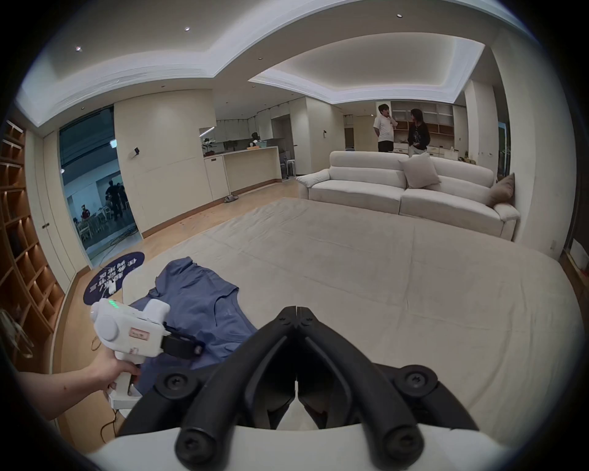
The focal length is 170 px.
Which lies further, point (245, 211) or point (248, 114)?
point (248, 114)

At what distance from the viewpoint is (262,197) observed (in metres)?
3.32

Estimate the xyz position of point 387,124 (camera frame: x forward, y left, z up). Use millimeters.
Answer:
(2780, -1917, 2281)

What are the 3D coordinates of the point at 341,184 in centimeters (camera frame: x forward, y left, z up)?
(210.1, -60.4, 64.6)

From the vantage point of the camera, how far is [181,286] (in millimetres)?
457

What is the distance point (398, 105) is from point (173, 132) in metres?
5.75

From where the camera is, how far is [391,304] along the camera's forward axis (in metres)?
0.34

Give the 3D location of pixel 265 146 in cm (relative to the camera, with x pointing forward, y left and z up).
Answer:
(387.8, 69.4, 218.2)

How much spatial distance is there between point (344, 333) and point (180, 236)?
8.042ft

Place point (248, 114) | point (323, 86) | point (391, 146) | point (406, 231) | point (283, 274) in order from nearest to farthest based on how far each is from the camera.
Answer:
point (283, 274) → point (406, 231) → point (391, 146) → point (323, 86) → point (248, 114)

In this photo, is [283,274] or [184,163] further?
[184,163]

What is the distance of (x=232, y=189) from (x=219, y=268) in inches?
135.58

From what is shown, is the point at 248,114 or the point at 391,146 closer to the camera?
the point at 391,146

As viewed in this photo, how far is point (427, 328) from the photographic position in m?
0.26

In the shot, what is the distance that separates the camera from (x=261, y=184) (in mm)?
4213

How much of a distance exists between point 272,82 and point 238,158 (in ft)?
6.13

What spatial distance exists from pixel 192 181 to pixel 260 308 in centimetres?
308.2

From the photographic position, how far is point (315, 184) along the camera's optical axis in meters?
2.21

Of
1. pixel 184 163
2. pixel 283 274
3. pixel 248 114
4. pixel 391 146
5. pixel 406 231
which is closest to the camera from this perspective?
pixel 283 274

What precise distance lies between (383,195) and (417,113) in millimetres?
2258

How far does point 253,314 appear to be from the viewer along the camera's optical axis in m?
0.37

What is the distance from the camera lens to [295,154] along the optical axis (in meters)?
4.90

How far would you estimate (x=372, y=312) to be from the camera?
332 mm
